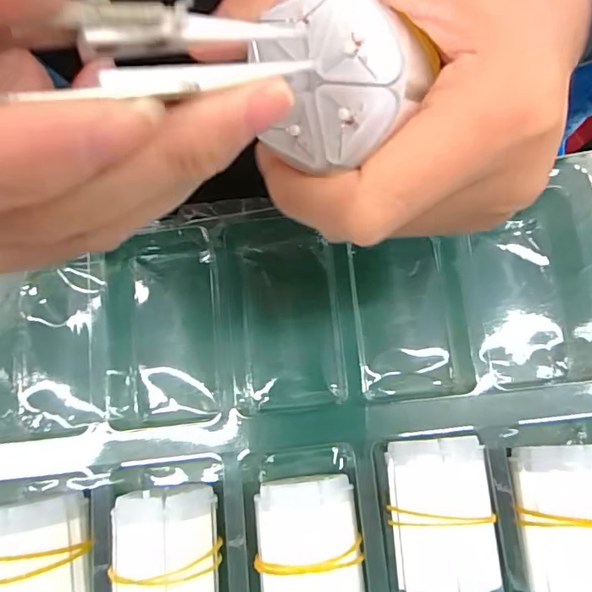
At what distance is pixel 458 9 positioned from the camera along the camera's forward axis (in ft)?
0.371

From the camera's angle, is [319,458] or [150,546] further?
[319,458]

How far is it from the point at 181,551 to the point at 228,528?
19 millimetres

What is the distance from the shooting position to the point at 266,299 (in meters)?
0.238

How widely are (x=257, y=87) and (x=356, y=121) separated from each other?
2.6 centimetres

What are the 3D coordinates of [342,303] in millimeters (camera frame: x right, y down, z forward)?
(22, 4, 236)

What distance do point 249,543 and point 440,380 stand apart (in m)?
0.106

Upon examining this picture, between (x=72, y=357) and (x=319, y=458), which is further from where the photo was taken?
(x=72, y=357)

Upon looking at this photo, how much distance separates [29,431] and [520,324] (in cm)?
22.9

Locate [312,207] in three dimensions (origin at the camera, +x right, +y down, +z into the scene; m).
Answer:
(0.004, -0.020, 0.117)

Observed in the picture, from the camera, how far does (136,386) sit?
9.25 inches

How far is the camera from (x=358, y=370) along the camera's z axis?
0.228 metres

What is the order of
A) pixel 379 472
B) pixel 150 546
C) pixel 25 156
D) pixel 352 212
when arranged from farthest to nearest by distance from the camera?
pixel 379 472
pixel 150 546
pixel 352 212
pixel 25 156

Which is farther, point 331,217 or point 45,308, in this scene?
point 45,308

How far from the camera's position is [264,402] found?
22.8cm

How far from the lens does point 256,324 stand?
236mm

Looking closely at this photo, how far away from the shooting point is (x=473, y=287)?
23.3 cm

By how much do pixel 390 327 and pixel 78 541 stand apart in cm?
15.5

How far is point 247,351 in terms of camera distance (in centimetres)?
23.4

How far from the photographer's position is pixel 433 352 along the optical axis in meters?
0.226

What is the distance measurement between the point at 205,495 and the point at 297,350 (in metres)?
0.074

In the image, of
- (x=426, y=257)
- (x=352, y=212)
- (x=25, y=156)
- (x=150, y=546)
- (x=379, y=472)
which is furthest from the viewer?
(x=426, y=257)

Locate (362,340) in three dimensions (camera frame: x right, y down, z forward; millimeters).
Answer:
(31, 21, 231)
